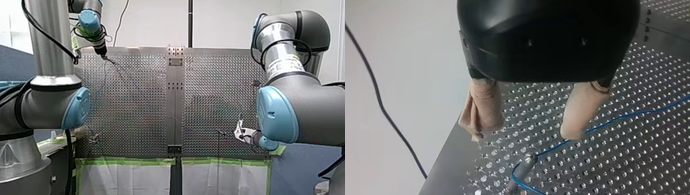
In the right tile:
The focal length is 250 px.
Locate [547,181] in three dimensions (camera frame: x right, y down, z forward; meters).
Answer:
(0.039, 0.111, 0.364)

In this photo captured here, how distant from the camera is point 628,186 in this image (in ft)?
1.24

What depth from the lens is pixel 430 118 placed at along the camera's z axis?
1.255ft

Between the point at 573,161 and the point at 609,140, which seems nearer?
the point at 573,161

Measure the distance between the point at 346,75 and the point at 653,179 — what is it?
0.52 meters

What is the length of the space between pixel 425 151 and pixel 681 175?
1.326ft

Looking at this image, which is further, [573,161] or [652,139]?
[652,139]

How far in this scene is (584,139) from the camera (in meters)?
0.41

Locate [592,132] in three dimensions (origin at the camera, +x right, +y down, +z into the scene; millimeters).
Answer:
(121, 45, 413)

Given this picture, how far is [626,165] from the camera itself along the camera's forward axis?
39.5 cm

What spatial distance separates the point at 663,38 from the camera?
550 millimetres

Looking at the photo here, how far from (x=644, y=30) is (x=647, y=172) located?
0.32m

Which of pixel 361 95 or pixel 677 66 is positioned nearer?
pixel 361 95

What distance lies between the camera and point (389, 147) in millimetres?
354

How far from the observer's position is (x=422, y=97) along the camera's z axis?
397 mm

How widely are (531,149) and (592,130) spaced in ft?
0.36

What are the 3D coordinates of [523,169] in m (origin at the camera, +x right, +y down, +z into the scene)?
(0.003, 0.061, 0.236)

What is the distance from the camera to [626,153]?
0.41 metres

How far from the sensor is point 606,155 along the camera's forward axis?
1.304 ft

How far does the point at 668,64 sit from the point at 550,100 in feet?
0.93

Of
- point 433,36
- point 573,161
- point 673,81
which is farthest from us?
point 673,81

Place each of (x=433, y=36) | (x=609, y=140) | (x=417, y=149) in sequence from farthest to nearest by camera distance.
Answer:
(x=433, y=36)
(x=609, y=140)
(x=417, y=149)

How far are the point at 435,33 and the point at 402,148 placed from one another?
22.6 centimetres
